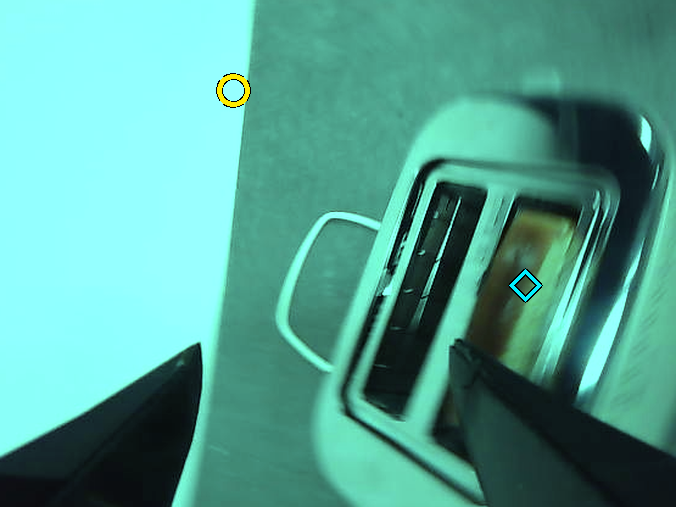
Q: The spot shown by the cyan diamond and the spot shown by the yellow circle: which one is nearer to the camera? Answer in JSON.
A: {"estimate": "spot shown by the cyan diamond"}
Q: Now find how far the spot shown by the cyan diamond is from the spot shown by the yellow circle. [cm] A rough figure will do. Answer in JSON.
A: {"estimate_cm": 61}
